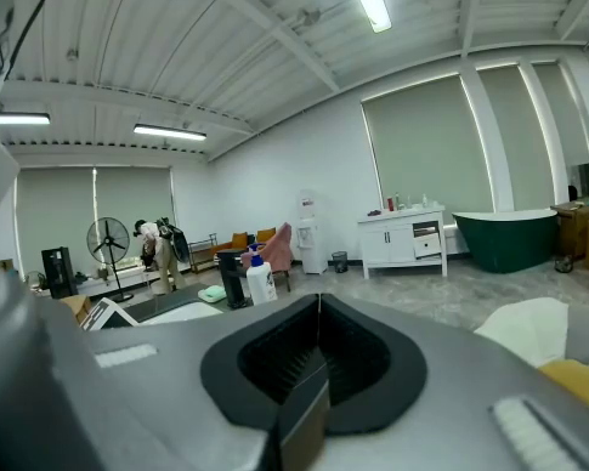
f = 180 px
[request] Is point (265,192) in front of point (432,83), as seen from the camera? Answer in JSON.
[reply] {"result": false}
[request] At what distance from the camera does point (346,217) appear, in m? Answer in JSON.
[reply] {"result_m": 2.62}
[request] Which one is more in the foreground, point (350,97) or point (279,63)? Answer in JSON.
[reply] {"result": "point (279,63)"}
[request] Quick check: how far is point (432,83) from point (265,192), in m? Answer in JSON.
[reply] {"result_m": 3.31}
[request] Need depth of point (391,121) from the camera. Give it in m. Answer in JSON.
[reply] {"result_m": 1.97}
